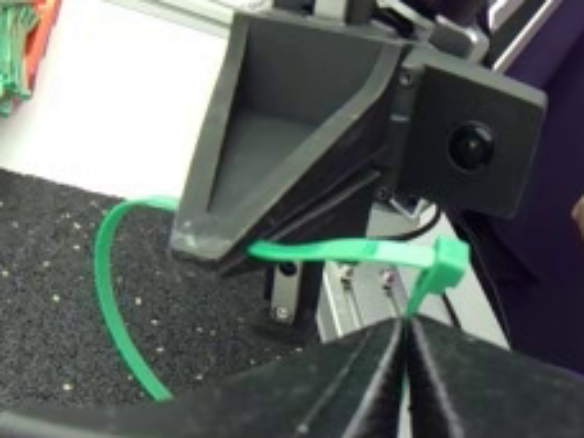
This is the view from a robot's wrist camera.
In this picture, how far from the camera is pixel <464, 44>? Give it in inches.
10.0
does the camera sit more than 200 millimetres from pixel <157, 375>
yes
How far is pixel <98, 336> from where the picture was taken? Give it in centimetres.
36.7
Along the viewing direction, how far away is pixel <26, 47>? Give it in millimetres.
485
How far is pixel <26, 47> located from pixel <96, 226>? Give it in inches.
7.7
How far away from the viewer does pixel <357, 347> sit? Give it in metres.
0.082
